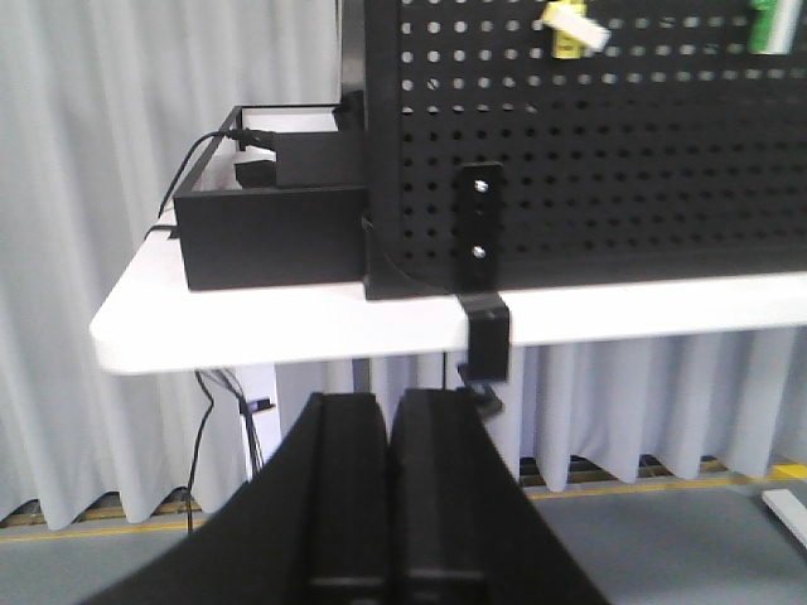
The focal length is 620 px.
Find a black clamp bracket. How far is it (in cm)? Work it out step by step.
Position in the image: (481, 182)
Endpoints: (476, 164), (487, 381)
Apparent span = sqrt((487 - 476)**2 + (381 - 164)**2) = 217 px
Actual span ~ 14.7 cm
Depth = focal length * actual span / apparent span = 620 * 14.7 / 217 = 42.0 cm
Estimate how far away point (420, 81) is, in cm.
37.5
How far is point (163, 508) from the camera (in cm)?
139.0
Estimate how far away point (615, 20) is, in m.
0.372
